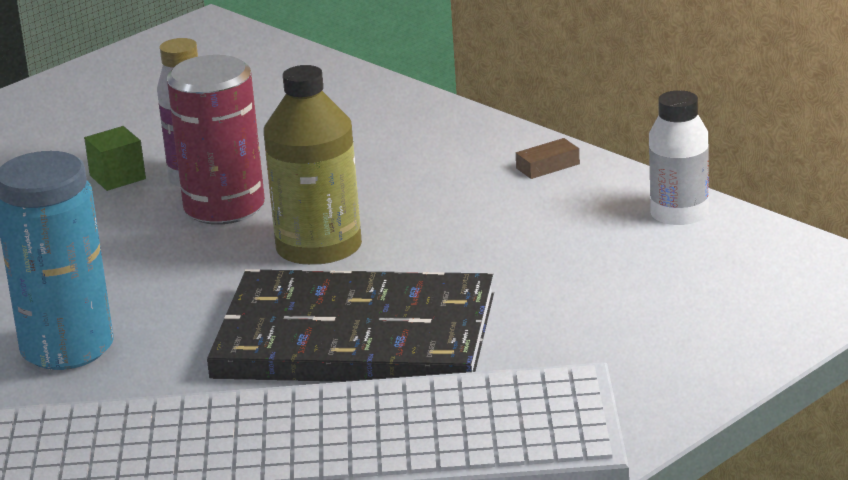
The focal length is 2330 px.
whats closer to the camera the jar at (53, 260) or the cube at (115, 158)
jar
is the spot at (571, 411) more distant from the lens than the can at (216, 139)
no
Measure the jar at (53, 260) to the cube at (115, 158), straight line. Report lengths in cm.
30
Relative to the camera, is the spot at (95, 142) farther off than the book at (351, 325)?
yes
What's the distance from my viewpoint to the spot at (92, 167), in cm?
194
